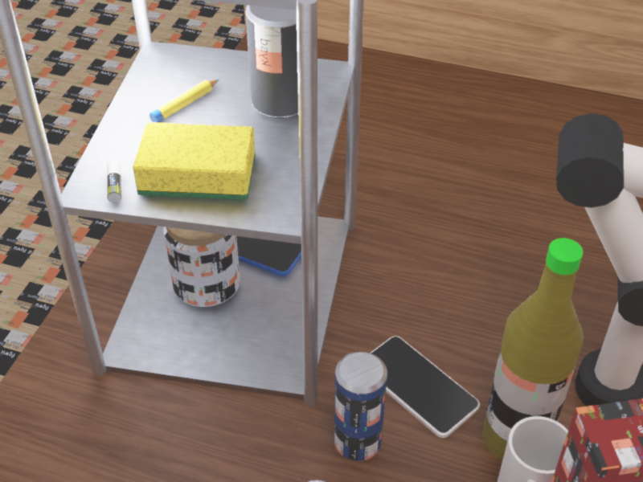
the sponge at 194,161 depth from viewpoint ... 92.9 cm
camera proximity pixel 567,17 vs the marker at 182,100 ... the marker at 182,100
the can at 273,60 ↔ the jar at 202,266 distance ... 27.8 cm
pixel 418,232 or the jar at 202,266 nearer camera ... the jar at 202,266
